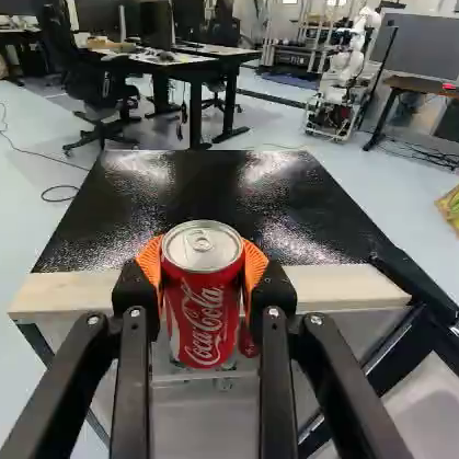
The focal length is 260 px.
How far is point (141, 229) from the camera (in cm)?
36.4
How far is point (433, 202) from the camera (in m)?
1.956
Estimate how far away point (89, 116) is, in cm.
218.1
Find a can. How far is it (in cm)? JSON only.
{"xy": [201, 250], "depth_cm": 16.4}
